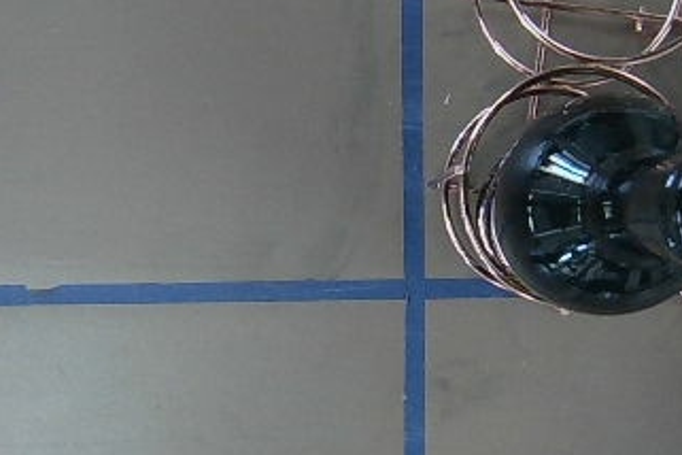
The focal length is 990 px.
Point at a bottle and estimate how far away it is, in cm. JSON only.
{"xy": [615, 205], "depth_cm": 27.5}
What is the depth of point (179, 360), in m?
0.487
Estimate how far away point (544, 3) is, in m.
0.463
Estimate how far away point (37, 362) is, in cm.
49.0
